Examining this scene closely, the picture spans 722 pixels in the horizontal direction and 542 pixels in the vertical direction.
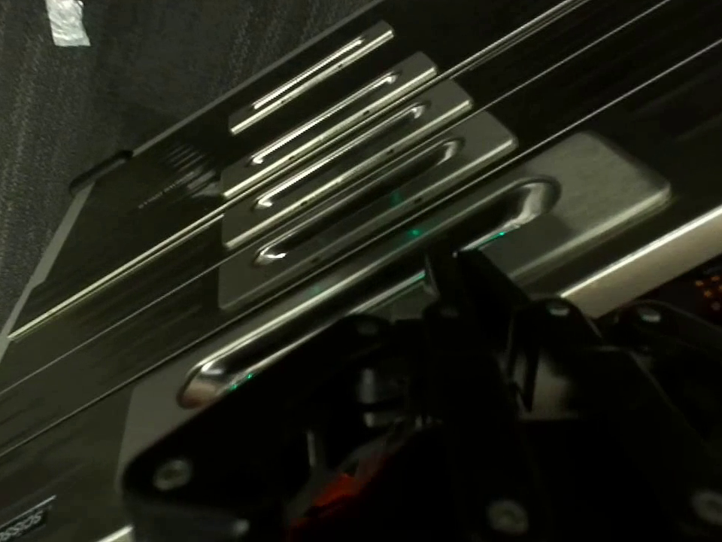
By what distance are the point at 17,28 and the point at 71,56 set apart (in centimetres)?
8.6

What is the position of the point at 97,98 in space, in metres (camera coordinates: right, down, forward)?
(-0.471, -0.309, 1.010)

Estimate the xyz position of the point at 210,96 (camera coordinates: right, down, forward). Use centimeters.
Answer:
(-27.6, -32.1, 103.2)

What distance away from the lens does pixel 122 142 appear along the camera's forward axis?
41.56 inches

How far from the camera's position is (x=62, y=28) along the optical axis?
0.948 meters

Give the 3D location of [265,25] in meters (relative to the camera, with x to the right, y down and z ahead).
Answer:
(-0.167, -0.433, 0.985)

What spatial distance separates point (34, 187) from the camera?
3.536 ft

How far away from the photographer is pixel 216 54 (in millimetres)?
999

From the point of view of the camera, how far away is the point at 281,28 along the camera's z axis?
39.00 inches

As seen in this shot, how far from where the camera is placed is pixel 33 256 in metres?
1.150

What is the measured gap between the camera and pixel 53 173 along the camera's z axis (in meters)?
1.069

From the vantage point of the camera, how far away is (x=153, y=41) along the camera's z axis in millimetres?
975

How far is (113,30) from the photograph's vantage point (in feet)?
3.147
